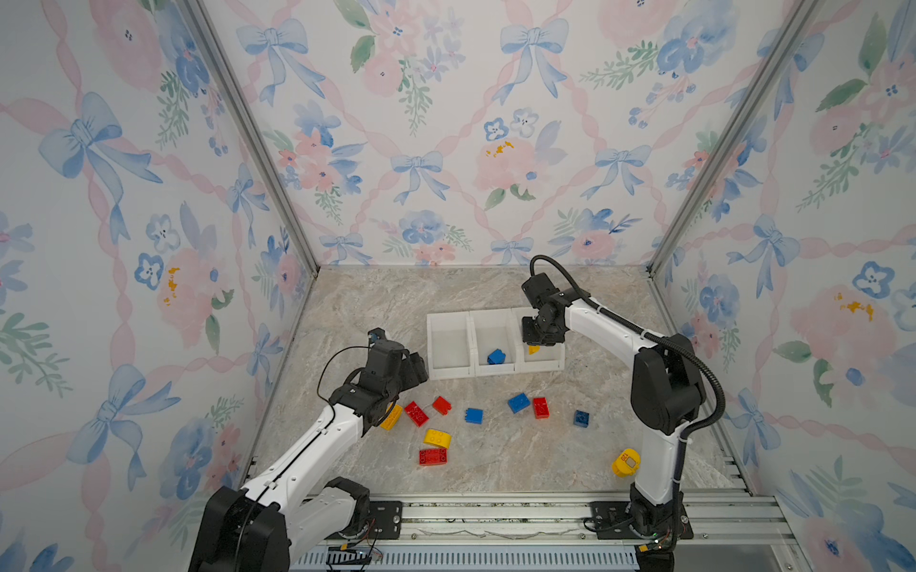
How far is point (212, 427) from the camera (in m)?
0.77
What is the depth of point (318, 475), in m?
0.49
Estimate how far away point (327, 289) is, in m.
1.18
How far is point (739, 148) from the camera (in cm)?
89.5
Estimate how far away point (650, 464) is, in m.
0.62
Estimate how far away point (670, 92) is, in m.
0.85
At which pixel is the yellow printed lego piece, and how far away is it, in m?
(626, 464), 0.801 m
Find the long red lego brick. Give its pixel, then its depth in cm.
(417, 414), 88.9 cm
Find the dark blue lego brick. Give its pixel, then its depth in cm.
(581, 419), 88.2 cm
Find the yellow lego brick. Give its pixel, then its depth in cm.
(443, 439), 85.3 cm
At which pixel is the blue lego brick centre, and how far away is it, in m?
(472, 415), 0.907 m
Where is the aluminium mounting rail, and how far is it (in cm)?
(436, 536), 74.1 cm
